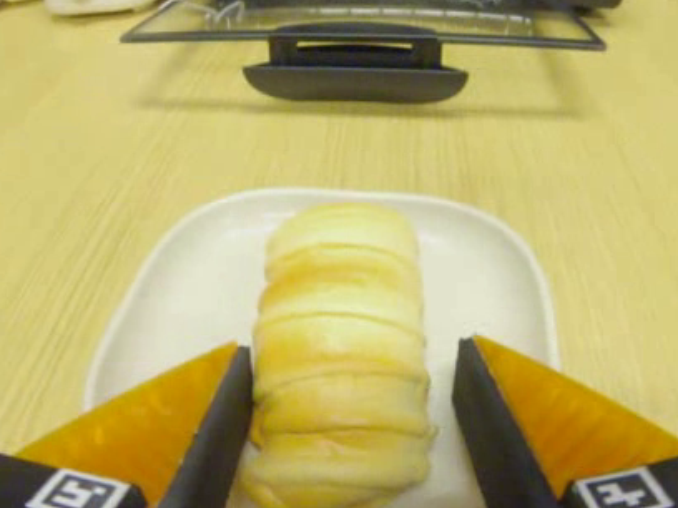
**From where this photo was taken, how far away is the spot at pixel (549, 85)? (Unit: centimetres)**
26.8 cm

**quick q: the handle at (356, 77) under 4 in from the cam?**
no

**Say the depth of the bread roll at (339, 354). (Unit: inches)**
5.3 in

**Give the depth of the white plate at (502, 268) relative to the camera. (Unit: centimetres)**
18.2 cm

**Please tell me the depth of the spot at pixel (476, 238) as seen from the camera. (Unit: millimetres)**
190 mm

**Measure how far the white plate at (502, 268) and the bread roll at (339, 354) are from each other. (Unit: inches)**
3.0 in

